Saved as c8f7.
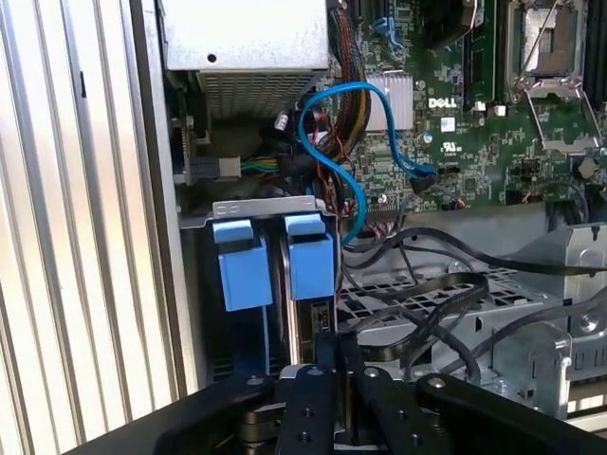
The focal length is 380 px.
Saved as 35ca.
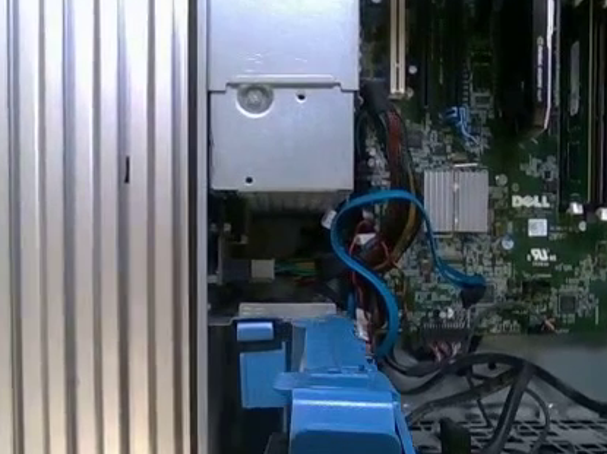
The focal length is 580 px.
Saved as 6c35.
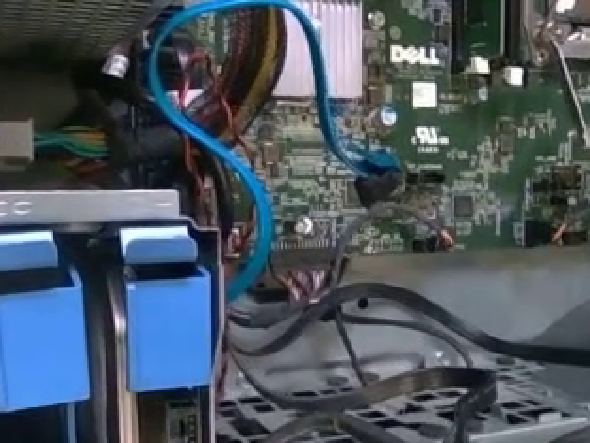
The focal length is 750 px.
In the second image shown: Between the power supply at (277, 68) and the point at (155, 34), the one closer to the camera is the power supply at (277, 68).
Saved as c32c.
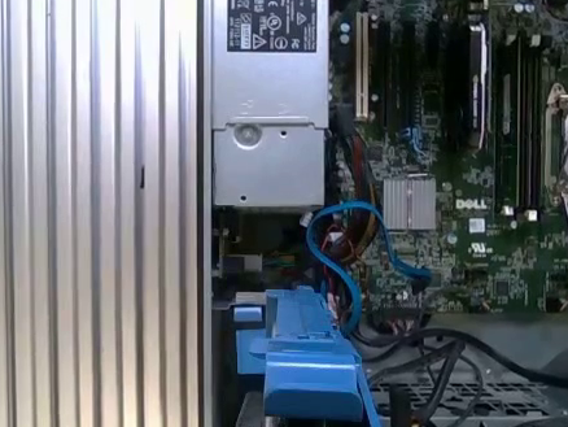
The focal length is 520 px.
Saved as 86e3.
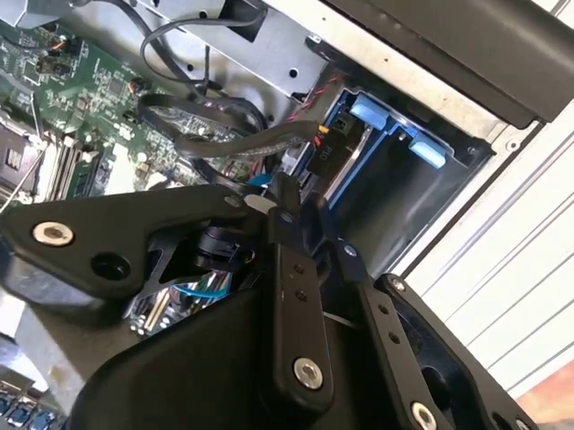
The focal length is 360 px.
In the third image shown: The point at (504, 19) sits 13.6 inches from the camera.
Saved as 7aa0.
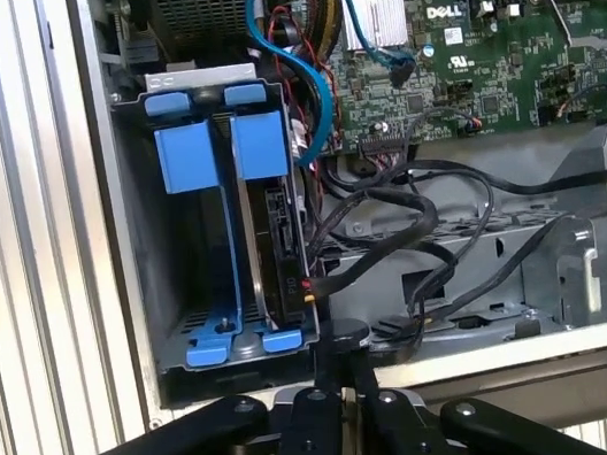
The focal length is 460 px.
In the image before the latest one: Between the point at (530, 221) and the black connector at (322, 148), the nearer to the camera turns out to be the black connector at (322, 148).
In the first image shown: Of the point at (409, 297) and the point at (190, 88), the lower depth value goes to the point at (190, 88).
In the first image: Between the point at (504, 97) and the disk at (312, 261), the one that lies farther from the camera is the point at (504, 97).
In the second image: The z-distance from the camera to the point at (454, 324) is 15.7 inches.
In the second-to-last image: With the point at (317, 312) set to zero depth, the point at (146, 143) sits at 9.5 inches.
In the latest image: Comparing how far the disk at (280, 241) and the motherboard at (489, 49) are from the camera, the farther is the motherboard.
